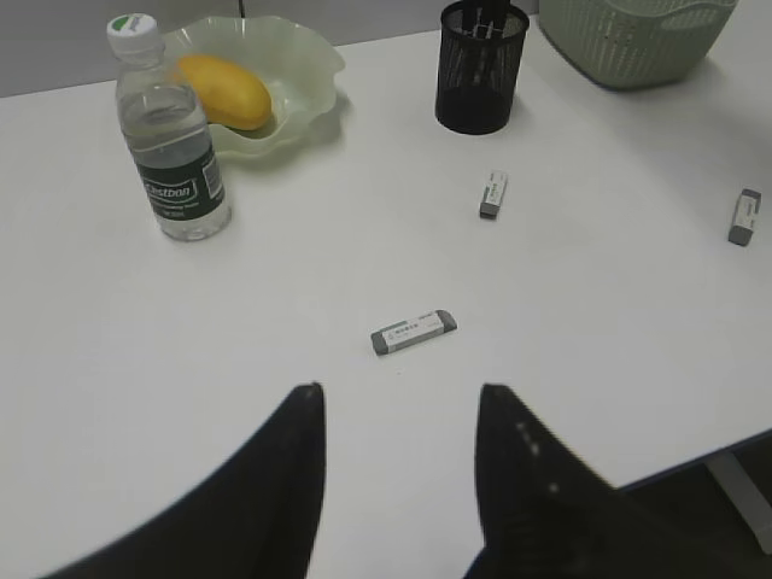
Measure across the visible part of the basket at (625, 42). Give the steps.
True size ≈ 18.0 cm
Opposite edges: (553, 44), (712, 44)
Apparent size = 712 − 553 = 159 px
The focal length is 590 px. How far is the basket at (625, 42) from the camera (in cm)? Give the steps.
Distance = focal length × true size ÷ apparent size = 590 × 18.0 ÷ 159 = 66.8 cm
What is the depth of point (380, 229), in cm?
52.1
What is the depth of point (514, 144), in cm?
62.2
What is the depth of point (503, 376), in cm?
42.3
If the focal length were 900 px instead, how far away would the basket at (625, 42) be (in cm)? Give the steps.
Distance = focal length × true size ÷ apparent size = 900 × 18.0 ÷ 159 = 101.9 cm
